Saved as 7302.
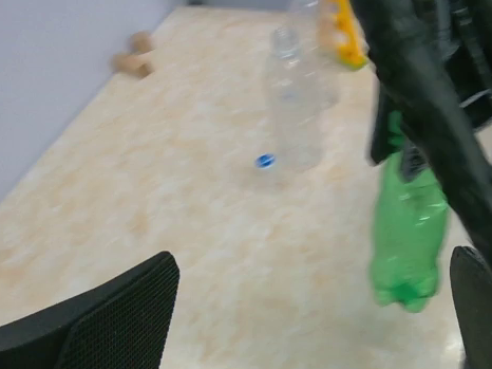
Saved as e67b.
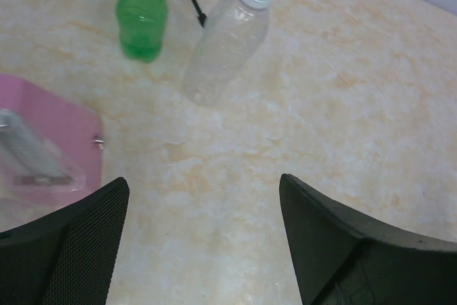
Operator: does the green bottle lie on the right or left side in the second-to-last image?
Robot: Right
